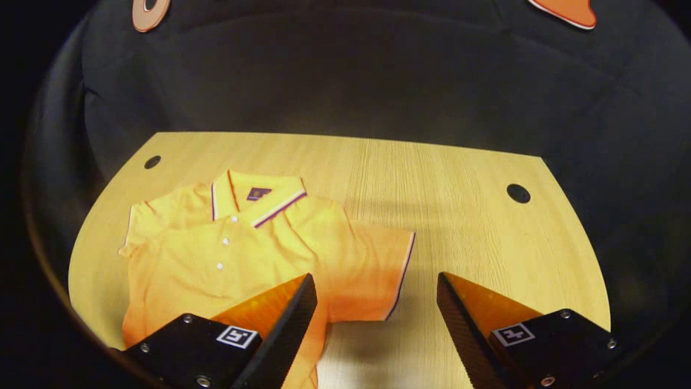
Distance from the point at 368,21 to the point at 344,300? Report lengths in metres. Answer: 0.439 m
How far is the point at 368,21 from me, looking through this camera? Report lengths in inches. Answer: 10.7 in
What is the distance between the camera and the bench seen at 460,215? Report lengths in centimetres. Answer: 33.3 cm
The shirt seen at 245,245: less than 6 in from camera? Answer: no
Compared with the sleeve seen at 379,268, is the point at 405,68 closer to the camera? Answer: no
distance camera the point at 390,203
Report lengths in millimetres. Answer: 363 mm
